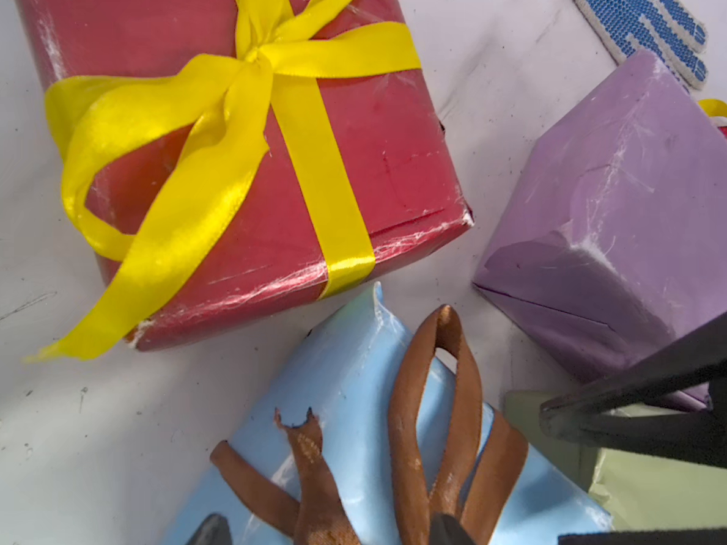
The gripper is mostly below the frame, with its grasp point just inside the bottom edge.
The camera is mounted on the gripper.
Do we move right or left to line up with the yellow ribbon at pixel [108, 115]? Left
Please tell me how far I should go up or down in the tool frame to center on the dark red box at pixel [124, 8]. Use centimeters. Up by 10.7cm
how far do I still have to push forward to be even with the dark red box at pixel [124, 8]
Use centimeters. 9.2cm
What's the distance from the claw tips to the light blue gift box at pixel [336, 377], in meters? 0.049m
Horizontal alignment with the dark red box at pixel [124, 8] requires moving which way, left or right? Left
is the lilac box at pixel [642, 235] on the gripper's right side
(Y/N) Y
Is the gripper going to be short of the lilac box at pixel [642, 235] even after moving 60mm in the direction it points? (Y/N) Y
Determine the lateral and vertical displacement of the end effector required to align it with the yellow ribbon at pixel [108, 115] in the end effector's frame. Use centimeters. Left by 5.8cm, up by 8.1cm
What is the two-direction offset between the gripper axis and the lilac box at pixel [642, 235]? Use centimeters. Right by 14.5cm, up by 2.7cm
